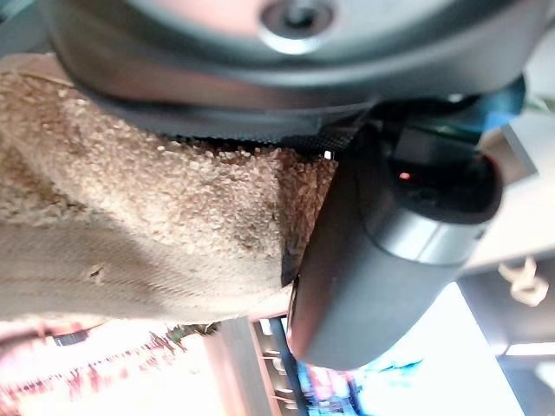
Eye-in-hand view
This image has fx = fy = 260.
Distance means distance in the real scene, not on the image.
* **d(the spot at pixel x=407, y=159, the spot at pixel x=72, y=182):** 10.7 centimetres
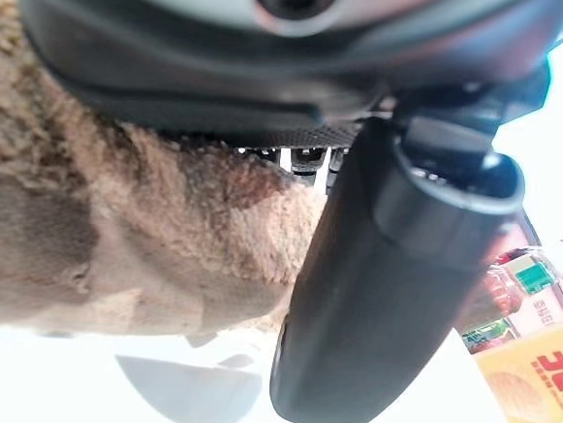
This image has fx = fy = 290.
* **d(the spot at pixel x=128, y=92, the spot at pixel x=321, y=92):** 4.6 centimetres
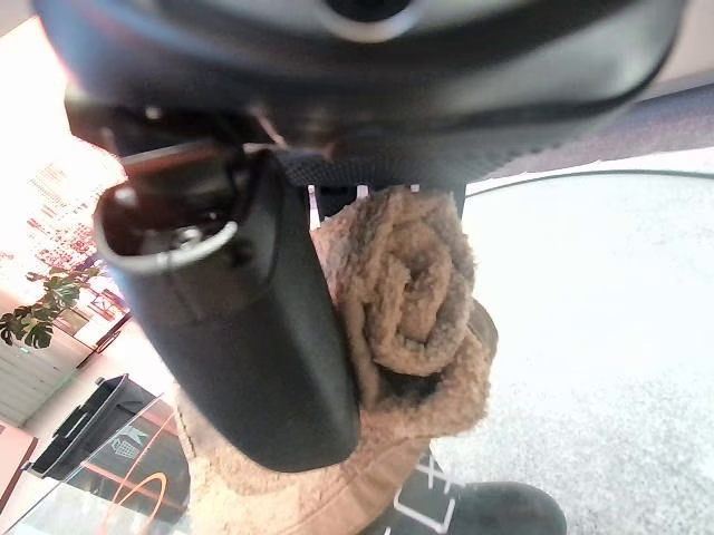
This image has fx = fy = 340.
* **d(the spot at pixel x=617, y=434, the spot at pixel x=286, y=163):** 50.8 centimetres
